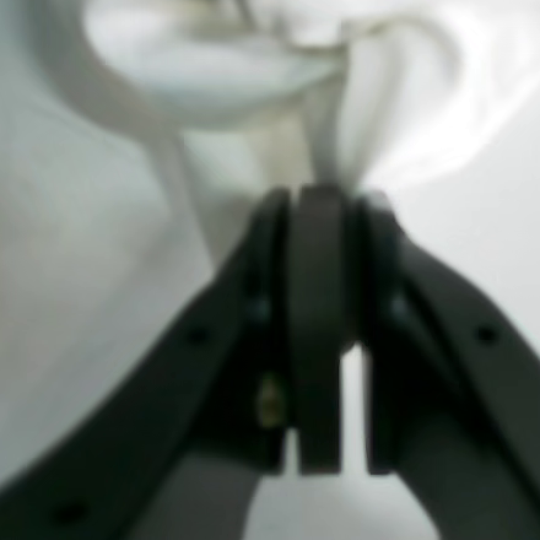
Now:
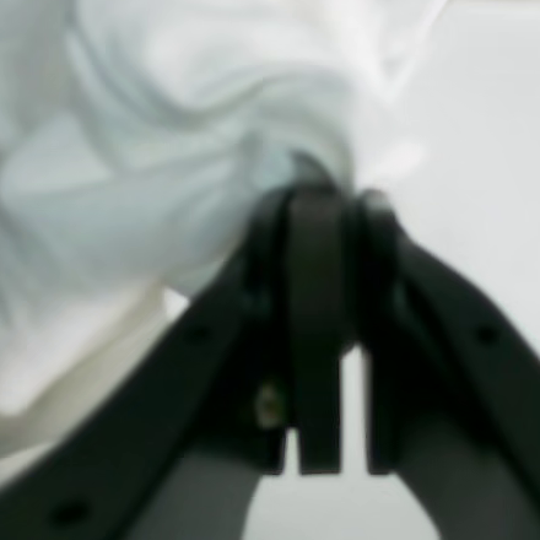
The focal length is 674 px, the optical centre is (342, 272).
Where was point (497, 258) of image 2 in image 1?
out of view
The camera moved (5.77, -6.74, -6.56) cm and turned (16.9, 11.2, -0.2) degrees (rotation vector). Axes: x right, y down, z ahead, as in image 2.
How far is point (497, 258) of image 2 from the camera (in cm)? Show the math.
Same point in image 1: out of view, so can't triangulate
Estimated depth ≈ 24.4 cm
